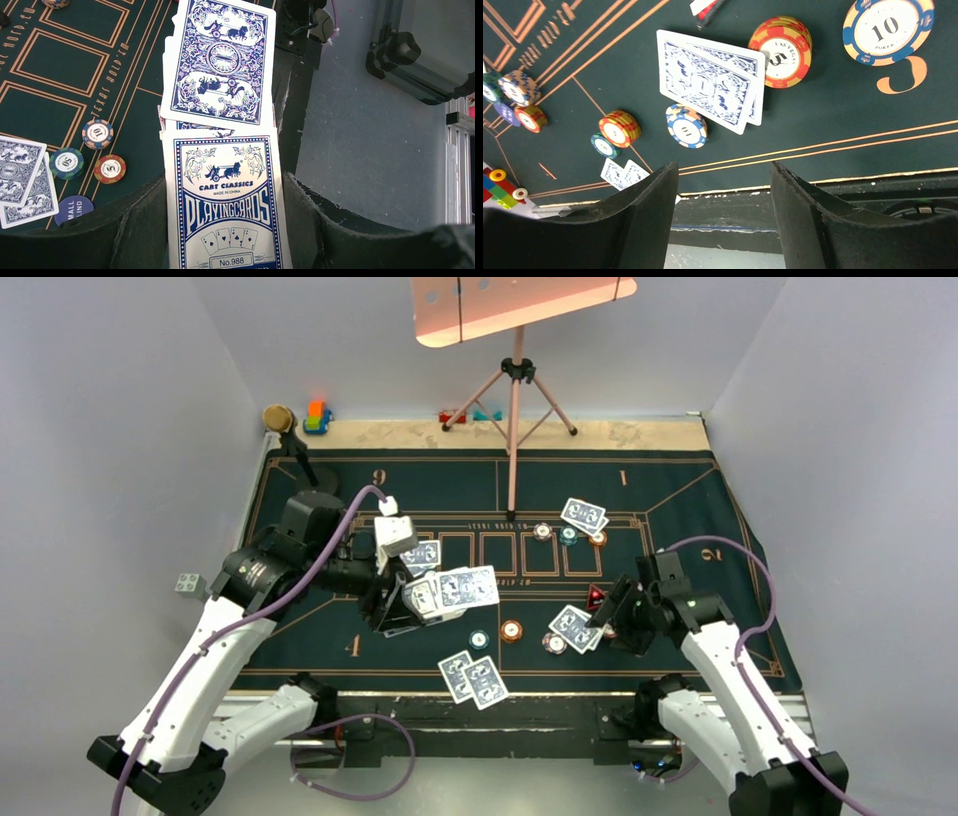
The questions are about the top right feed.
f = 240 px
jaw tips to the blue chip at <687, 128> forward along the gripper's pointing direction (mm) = 80
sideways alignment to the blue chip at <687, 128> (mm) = 33 left
